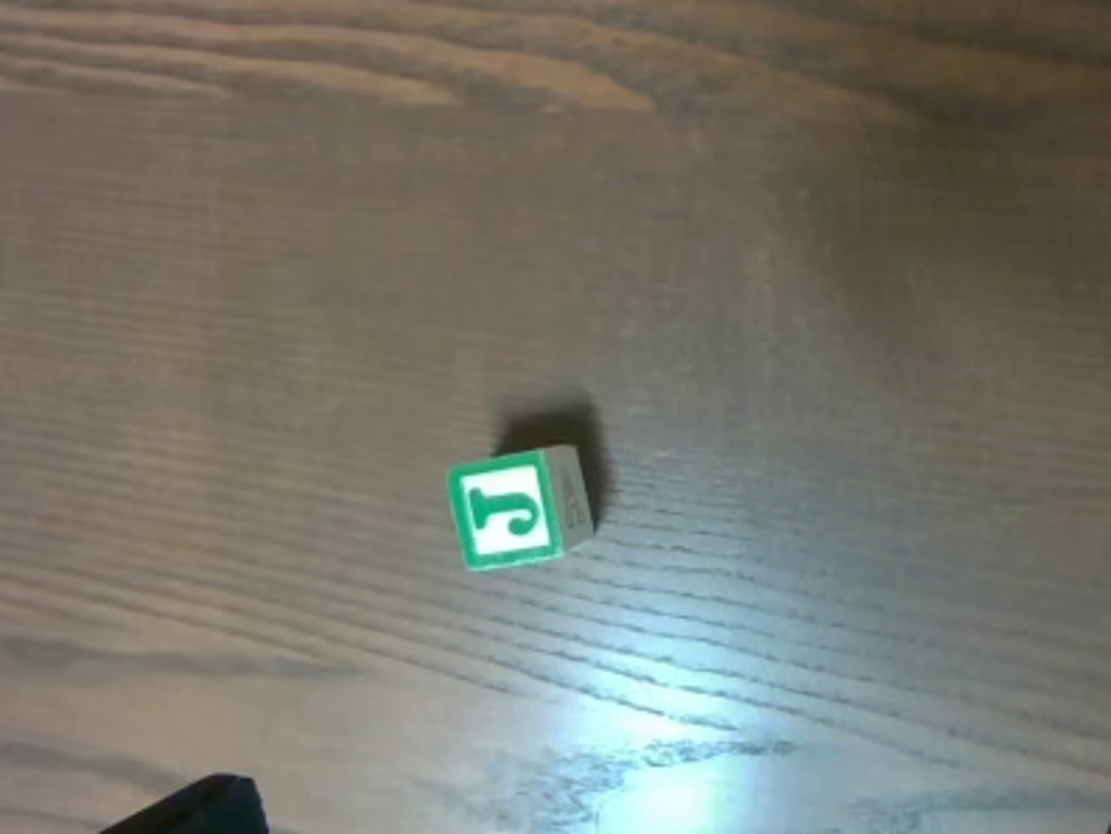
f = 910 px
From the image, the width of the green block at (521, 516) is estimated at 3.8 centimeters.
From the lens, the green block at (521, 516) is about 24.7 centimeters away.
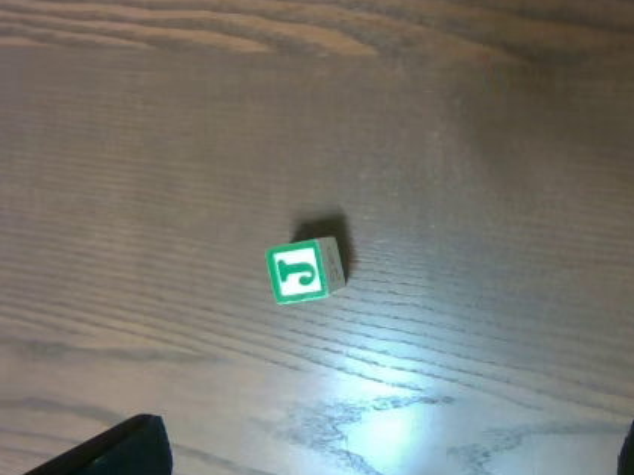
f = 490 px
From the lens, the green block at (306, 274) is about 24.7 centimeters away.
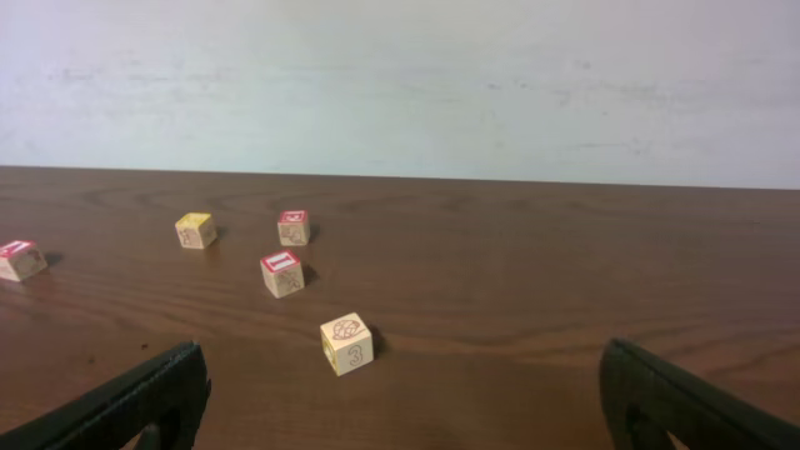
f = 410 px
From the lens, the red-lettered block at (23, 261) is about 41.2 centimeters away.
